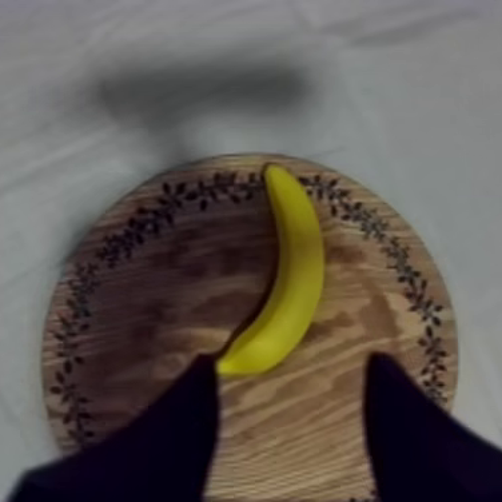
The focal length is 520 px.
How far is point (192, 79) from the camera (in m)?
0.351
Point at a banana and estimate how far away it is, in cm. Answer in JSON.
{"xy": [297, 281], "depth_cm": 33.2}
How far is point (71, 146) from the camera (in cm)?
32.9
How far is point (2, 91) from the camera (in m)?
0.313
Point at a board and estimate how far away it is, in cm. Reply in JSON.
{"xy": [158, 307], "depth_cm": 34.4}
